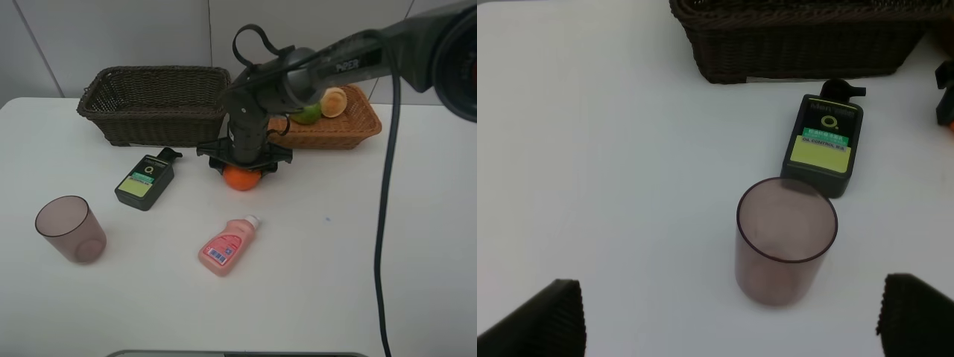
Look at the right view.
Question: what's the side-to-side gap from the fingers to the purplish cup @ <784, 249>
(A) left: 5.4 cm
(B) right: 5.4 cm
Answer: (B)

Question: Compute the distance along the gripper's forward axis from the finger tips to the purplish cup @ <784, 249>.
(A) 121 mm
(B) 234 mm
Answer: (B)

